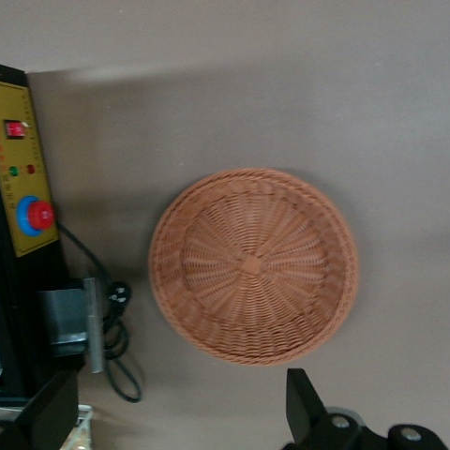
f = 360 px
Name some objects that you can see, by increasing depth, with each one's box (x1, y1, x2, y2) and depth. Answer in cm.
- round wicker basket: [149, 169, 358, 366], 54.1 cm
- black power cable: [57, 221, 142, 403], 61.5 cm

